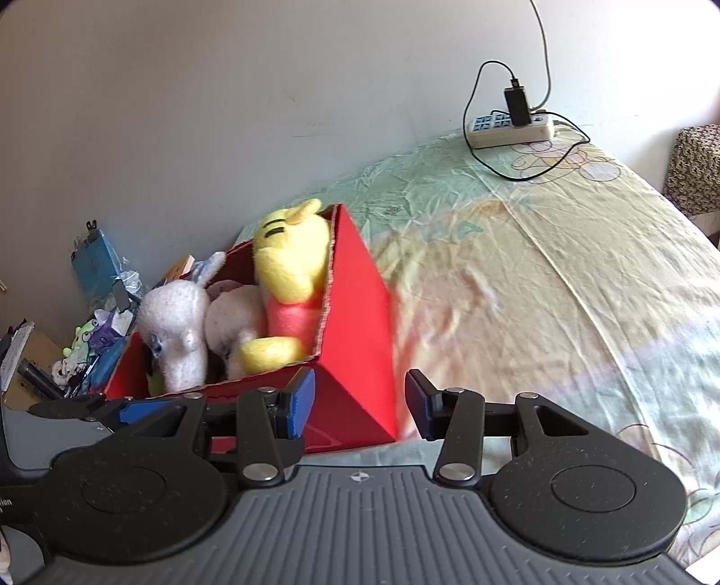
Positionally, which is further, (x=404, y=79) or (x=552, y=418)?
(x=404, y=79)

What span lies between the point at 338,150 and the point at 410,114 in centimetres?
17.9

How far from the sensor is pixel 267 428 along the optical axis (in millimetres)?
72

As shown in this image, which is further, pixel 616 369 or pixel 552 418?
pixel 616 369

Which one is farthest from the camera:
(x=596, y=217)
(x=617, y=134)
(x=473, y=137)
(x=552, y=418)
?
(x=617, y=134)

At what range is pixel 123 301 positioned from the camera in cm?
76.5

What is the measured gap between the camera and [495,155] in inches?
20.81

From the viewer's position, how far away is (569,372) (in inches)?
9.21

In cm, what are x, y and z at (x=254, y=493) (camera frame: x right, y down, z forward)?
(-1.9, 3.5, 4.9)

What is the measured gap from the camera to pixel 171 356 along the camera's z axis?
0.836ft

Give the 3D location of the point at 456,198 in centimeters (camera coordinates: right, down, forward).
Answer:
(14.5, -14.3, 48.3)

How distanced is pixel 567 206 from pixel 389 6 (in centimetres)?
51.5

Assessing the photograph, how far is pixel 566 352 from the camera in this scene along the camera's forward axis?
247 millimetres

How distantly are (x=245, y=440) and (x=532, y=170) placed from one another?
533 millimetres

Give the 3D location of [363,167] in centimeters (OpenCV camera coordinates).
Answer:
(0.5, -28.6, 73.2)

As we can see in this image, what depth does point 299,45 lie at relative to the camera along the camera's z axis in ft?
1.773

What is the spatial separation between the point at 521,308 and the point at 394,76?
55.2 centimetres

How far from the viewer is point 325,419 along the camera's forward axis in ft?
0.768

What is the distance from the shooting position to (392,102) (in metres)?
0.630

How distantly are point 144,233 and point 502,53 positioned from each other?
103.4 centimetres

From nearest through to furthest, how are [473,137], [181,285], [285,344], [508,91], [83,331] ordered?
[285,344] → [181,285] → [508,91] → [473,137] → [83,331]

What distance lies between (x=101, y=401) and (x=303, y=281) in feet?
0.547

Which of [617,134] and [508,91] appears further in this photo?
[617,134]
